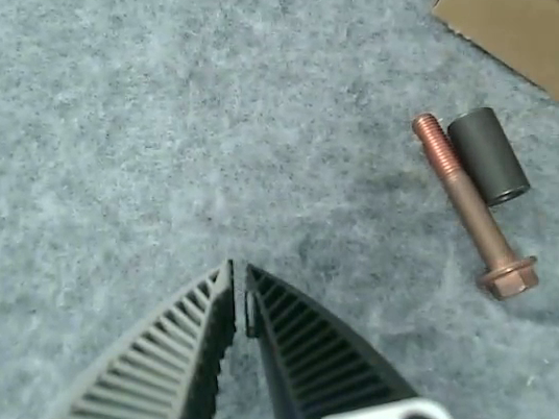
Q: Would you say the spare sleeve at pixel (488,157) lies more than 400 mm from where the camera is?
A: No
Q: i need the depth for the bolt at pixel (470,213)
No need to be exact. Reply in plain English.
A: Around 170 mm.
Q: how much behind the spot at (155,324) is the spot at (149,203)
No need to be exact. Reply in plain English.
A: I'd say 68 mm.
